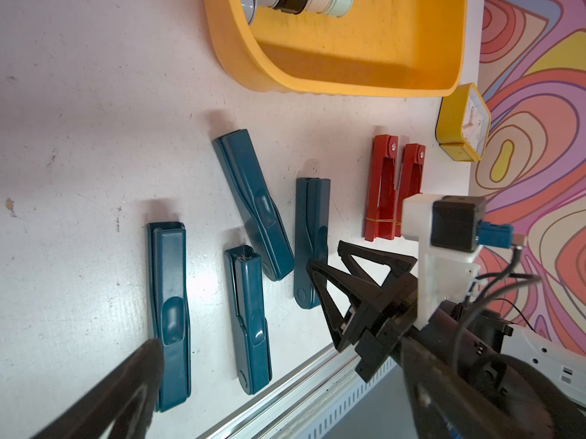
From the viewpoint of this photo, point (252, 262) is 22 centimetres away.
Between point (185, 328) and point (270, 135), the one more in the foreground is point (185, 328).
Point (329, 374) lies at roughly 37 centimetres from the camera.
The actual distance between point (185, 328) and point (462, 26) is close to 46 centimetres.
